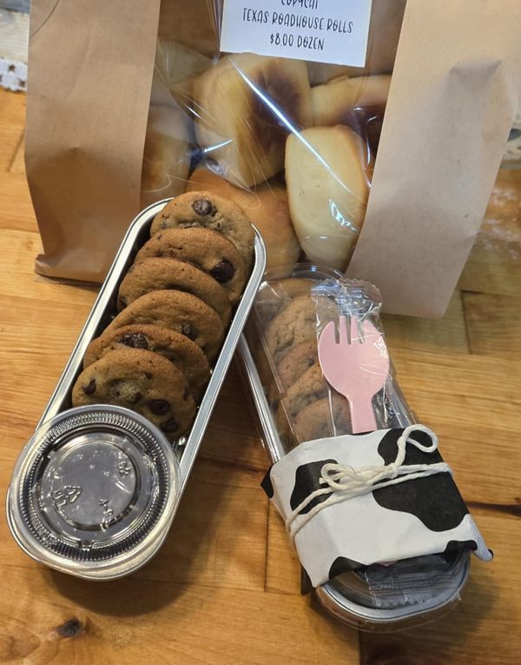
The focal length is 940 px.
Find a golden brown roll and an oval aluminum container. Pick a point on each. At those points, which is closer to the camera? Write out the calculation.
Golden brown roll: pixel (327, 191), depth ≈ 47.1 cm
Oval aluminum container: pixel (110, 455), depth ≈ 38.6 cm
Depths: 38.6 < 47.1
Closer: oval aluminum container
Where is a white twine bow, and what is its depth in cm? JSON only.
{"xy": [367, 477], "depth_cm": 38.4}
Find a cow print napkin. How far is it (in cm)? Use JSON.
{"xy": [370, 511], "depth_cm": 38.2}
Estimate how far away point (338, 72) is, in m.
0.47
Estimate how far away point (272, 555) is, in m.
0.43
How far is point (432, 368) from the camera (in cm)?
50.6
